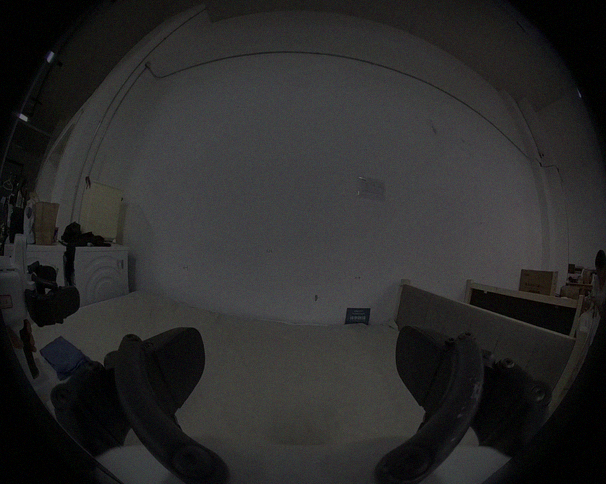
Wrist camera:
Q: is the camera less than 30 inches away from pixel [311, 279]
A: no
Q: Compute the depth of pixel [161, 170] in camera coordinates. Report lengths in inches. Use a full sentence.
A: Pixel [161, 170] has a depth from the camera of 46.4 inches.
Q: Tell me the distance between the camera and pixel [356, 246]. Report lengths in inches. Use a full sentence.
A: From where the picture was taken, pixel [356, 246] is about 46.7 inches away.
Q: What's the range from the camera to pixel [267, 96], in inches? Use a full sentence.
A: The depth at pixel [267, 96] is 47.6 inches.
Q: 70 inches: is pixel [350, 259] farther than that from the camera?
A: no
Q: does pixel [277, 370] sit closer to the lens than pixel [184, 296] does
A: yes
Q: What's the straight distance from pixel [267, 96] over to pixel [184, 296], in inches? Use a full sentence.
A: The distance separating pixel [267, 96] and pixel [184, 296] is roughly 70.6 inches.
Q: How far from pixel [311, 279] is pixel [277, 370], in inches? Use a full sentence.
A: The estimated distance from pixel [311, 279] to pixel [277, 370] is 26.0 inches.
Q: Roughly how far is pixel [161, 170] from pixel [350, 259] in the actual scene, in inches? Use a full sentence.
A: Going straight from pixel [161, 170] to pixel [350, 259] covers 69.0 inches.
